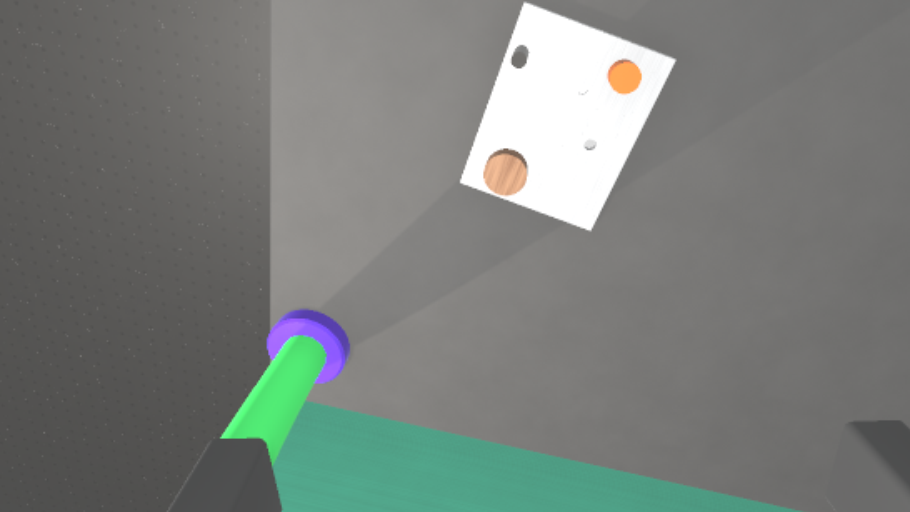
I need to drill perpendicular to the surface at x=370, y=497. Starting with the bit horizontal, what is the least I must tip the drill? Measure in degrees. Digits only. 0
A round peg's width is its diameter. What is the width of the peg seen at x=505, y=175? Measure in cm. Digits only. 3.8
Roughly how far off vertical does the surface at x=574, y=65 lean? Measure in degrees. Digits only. 90
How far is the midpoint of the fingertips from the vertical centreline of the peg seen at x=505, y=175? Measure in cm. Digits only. 8.7
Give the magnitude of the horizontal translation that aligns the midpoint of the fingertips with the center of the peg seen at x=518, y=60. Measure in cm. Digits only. 3.1
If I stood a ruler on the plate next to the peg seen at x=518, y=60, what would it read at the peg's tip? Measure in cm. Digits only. 4.4
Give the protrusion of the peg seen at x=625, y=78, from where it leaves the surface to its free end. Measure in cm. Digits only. 1.7
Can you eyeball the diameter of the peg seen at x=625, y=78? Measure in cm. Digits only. 2.4
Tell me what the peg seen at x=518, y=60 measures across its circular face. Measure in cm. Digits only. 1.2
